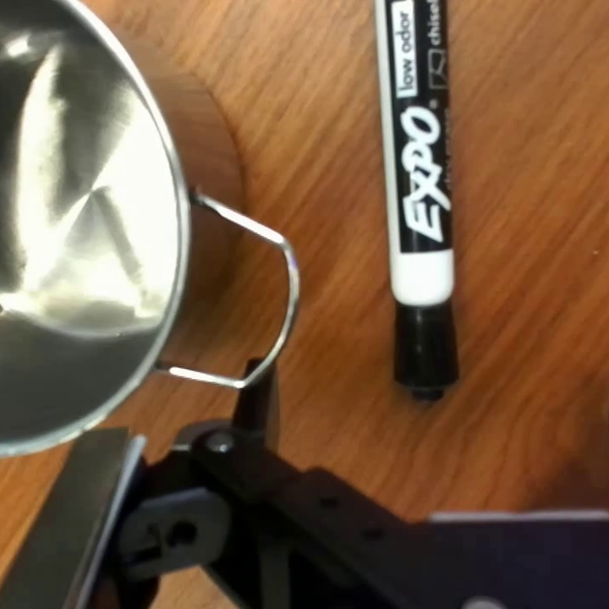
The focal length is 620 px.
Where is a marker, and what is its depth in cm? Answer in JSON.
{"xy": [418, 256], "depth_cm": 16.4}
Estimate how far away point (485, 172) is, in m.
0.169
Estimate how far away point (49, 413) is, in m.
0.138
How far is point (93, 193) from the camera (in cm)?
18.2
